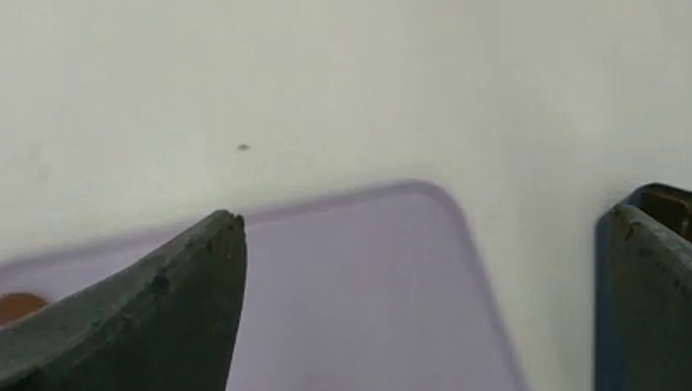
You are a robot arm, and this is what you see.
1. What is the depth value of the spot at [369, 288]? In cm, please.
roughly 48.9 centimeters
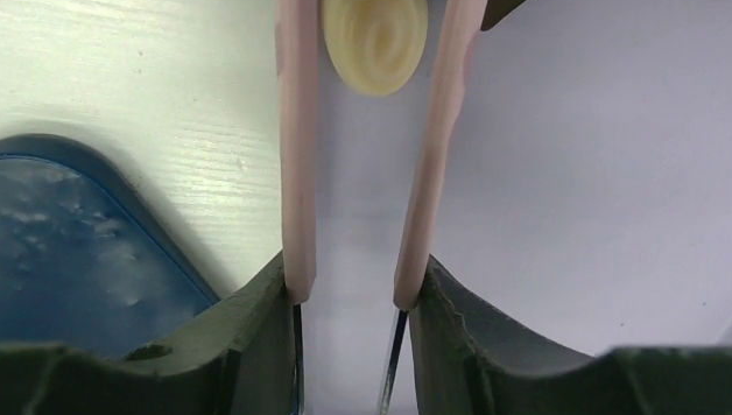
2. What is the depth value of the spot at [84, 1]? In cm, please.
roughly 11.6 centimeters
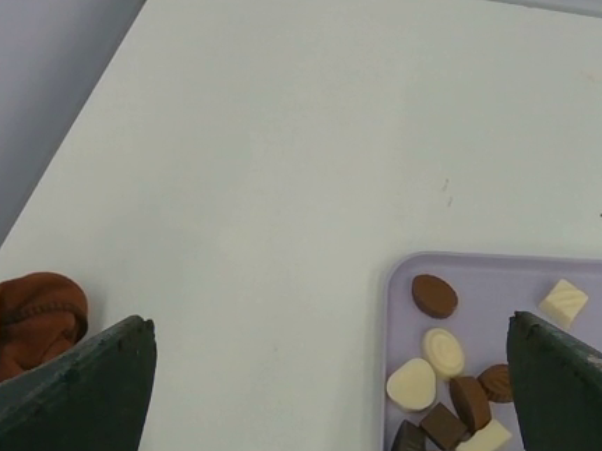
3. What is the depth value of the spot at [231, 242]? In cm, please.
roughly 46.9 centimeters
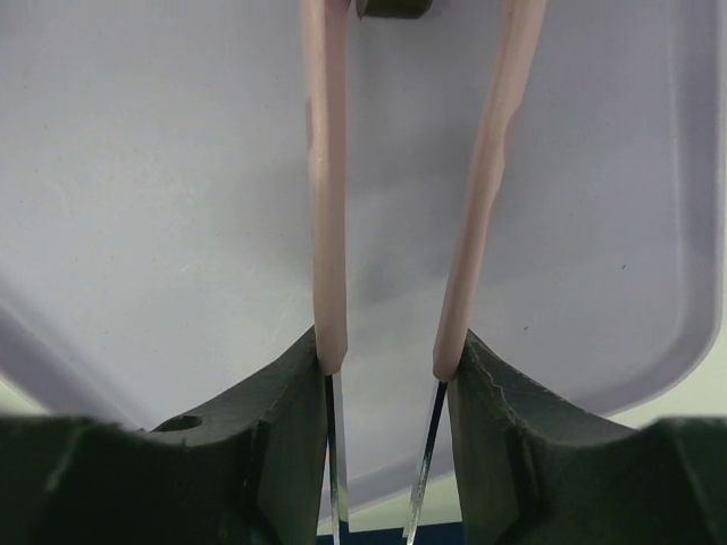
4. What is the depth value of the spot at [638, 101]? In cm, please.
roughly 13.5 centimeters
